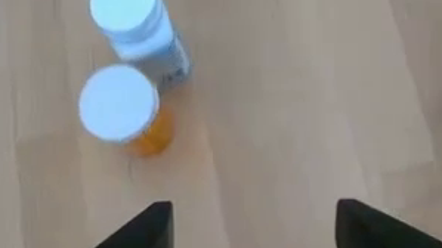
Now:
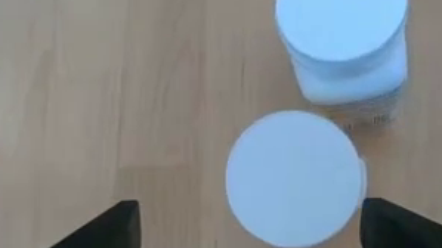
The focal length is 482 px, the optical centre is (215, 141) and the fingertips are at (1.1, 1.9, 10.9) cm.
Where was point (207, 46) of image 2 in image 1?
[66, 51]
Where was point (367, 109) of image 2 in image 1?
[162, 63]
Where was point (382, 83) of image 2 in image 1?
[161, 42]
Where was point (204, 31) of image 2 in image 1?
[63, 42]
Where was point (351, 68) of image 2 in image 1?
[139, 33]
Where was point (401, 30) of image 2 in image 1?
[161, 9]
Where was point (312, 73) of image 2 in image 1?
[120, 42]
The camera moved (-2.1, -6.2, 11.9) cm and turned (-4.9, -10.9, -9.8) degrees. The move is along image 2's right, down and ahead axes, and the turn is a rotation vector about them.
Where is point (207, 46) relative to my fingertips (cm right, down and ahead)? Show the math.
In image 1: (66, 51)
Lens distortion: small
Corrected for the turn = (66, 51) rotated by (4.9, 10.9, 9.8) degrees = (180, -4)
Parallax in y = -4 - 46 = -50 px
Pixels from centre = -4 - 141 = -145 px
Depth = (focal length * move down - pixels from centre * move ahead) / parallax = (482 * (-6.2) - (-145) * 11.9) / (-50) = (-2988.4 - (-1725.5)) / (-50) = -1262.9 / (-50) = 25.3 cm
Right of the camera = (x - centre x) * depth / focal length = (207 - 215) * 25.3 / 482 = -0.4 cm
Down from the camera = (y - centre y) * depth / focal length = (46 - 141) * 25.3 / 482 = -5.0 cm
Offset = (right, down, depth) - fingertips = (-0.4, -5.0, 25.3) - (1.1, 1.9, 10.9) = (-1.5, -6.9, 14.4) cm
If I closed now, would that point be between the fingertips? no
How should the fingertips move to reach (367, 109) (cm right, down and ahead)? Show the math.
In image 1: (162, 63)
Lens distortion: small
Corrected for the turn = (162, 63) rotated by (4.9, 10.9, 9.8) degrees = (271, 20)
Parallax in x = 271 - 367 = -96 px
Pixels from centre = 271 - 215 = 56 px
Depth = (focal length * move right - pixels from centre * move ahead) / parallax = (482 * (-2.1) - 56 * 11.9) / (-96) = (-1012.2 - 666.4) / (-96) = -1678.6 / (-96) = 17.5 cm
Right of the camera = (x - centre x) * depth / focal length = (367 - 215) * 17.5 / 482 = 5.5 cm
Down from the camera = (y - centre y) * depth / focal length = (109 - 141) * 17.5 / 482 = -1.2 cm
Offset = (right, down, depth) - fingertips = (5.5, -1.2, 17.5) - (1.1, 1.9, 10.9) = (4.4, -3.1, 6.6) cm
If I closed now, would that point be between the fingertips? no
